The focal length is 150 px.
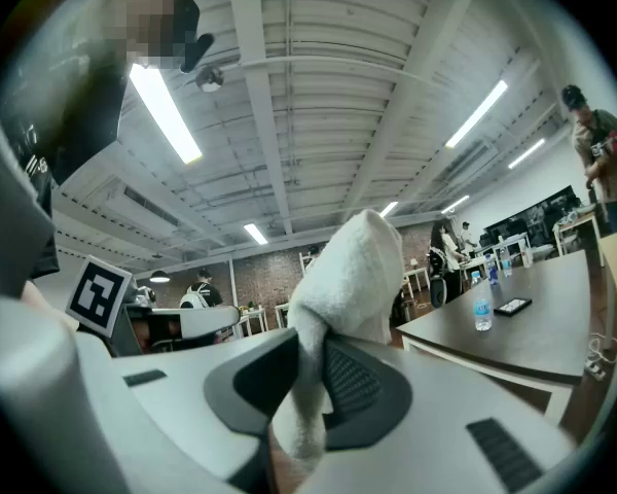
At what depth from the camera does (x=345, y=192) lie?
356.5 centimetres

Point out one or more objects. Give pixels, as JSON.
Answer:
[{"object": "white terry cloth", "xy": [349, 278]}]

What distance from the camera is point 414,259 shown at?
4.734 meters

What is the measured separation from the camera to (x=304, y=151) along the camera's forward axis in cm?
216.9

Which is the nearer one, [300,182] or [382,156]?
[382,156]

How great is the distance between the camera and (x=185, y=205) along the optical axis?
2.496m

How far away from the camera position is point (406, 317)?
8.084 ft

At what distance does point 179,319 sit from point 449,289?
270.1 centimetres

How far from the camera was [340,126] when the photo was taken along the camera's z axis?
1806 millimetres

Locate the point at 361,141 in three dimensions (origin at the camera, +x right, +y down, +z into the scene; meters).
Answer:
(0.825, -1.671, 2.113)

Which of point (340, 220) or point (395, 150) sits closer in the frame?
point (395, 150)

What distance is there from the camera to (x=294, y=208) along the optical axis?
3819 millimetres

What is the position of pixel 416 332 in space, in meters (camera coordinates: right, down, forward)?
(0.523, 0.414, 0.596)

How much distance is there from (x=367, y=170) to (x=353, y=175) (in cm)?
48.8

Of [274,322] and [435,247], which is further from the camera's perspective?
[274,322]

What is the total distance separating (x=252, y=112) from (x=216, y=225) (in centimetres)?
301.3

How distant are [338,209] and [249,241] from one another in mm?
2846

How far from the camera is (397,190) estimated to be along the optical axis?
3.883m
